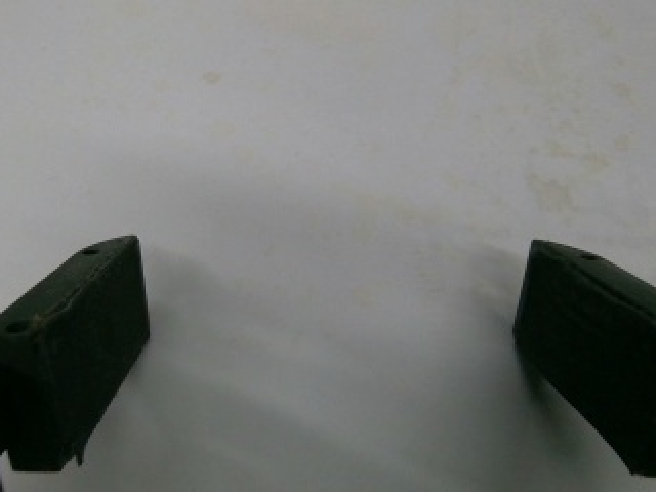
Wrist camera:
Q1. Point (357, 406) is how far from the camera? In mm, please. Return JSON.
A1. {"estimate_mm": 98}

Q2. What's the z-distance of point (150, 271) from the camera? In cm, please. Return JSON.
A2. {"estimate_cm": 10.6}

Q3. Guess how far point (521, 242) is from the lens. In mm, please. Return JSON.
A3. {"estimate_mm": 119}

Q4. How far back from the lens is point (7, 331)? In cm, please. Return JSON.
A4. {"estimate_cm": 5.6}

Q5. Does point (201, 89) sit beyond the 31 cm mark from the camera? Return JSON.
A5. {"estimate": false}

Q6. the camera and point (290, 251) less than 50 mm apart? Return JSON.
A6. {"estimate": false}

